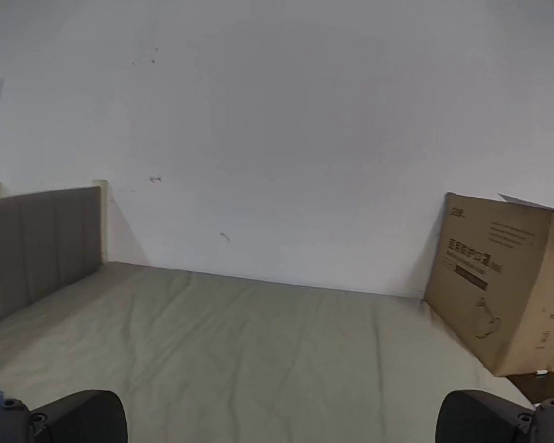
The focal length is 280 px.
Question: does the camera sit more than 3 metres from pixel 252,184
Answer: no

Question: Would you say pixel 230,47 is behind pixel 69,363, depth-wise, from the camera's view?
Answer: yes

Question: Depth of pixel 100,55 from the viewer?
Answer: 1.078 metres

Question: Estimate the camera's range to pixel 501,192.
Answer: 1.068 metres

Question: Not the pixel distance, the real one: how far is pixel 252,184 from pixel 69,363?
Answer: 0.896 metres

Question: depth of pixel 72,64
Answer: 1.086 metres

